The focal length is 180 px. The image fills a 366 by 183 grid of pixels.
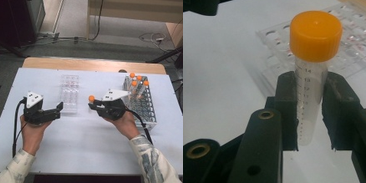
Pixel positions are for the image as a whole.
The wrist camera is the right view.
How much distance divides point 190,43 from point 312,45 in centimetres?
31.7

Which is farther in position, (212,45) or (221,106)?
(212,45)

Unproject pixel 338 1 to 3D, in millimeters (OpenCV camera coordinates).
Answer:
(148, -206, 399)

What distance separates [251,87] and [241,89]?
14mm

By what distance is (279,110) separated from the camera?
0.077m

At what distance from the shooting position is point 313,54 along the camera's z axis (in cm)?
6.3

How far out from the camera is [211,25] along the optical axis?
0.358 meters

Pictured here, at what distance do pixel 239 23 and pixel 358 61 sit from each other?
0.232 metres

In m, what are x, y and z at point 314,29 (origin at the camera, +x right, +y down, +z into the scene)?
(0.014, -0.021, 0.061)

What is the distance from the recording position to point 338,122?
0.248 feet

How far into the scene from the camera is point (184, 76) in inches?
11.06

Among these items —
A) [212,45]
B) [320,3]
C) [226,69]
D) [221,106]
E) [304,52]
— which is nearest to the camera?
[304,52]

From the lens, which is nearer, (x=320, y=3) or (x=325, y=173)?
(x=325, y=173)

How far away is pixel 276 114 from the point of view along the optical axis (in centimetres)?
7.4

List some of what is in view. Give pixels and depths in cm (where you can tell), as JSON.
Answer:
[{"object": "clear plastic rack", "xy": [359, 47]}, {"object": "orange cap", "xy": [315, 40], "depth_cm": 5.9}]

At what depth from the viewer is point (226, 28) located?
35.0 cm

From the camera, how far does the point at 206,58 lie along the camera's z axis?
0.303 metres

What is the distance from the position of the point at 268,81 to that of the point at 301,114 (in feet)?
0.554
